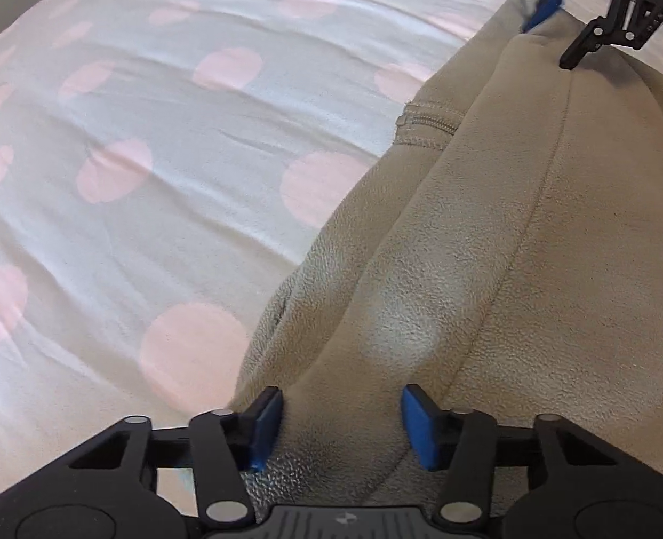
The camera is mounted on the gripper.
> Tell me how far into the scene point (642, 250) sits, measured from the camera.
16.4 cm
> What is the depth value of the beige garment seen at (530, 265)?
15.5 cm
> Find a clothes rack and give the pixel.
not in this picture
> Is point (636, 277) farther from the camera than point (134, 125), or is it the other way around?
point (134, 125)
